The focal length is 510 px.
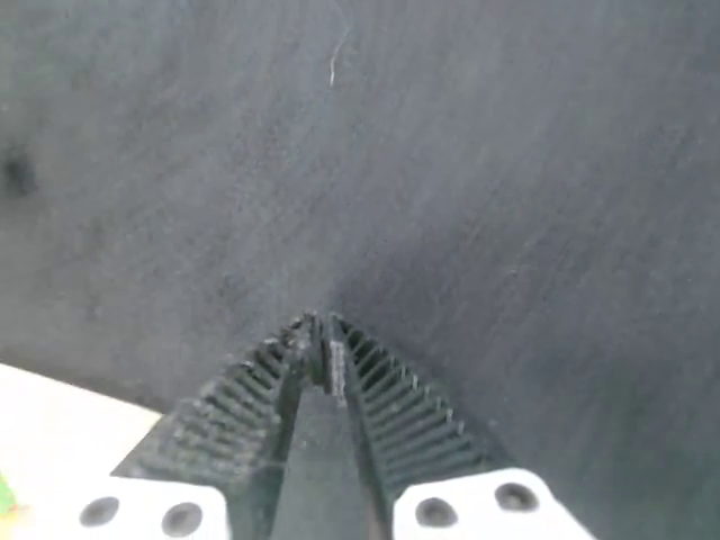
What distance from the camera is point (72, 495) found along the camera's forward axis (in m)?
0.074

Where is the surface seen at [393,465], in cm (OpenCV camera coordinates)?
(0.6, 3.3, 8.3)

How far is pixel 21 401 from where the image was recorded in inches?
5.28

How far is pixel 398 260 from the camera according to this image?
0.128 m

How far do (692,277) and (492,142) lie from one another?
61 mm

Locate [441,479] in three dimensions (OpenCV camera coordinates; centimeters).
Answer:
(1.4, 3.4, 8.0)

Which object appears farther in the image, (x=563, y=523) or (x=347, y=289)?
(x=347, y=289)

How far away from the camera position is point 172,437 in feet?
0.284

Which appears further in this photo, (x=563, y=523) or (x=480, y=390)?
(x=480, y=390)

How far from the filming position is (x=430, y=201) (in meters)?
0.125

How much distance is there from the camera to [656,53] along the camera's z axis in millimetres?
119

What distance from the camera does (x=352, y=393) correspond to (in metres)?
0.102

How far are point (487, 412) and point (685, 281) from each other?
5.9 centimetres

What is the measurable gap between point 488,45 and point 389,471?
9.5 cm

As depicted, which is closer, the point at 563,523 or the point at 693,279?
the point at 563,523

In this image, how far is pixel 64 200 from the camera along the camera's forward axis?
12.6cm

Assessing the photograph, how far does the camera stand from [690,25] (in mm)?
118

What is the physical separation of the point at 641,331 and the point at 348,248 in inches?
3.07

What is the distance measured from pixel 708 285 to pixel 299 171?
0.348 feet

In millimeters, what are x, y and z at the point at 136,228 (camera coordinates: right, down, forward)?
(-54, -8, 127)

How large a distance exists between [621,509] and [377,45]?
0.138 meters
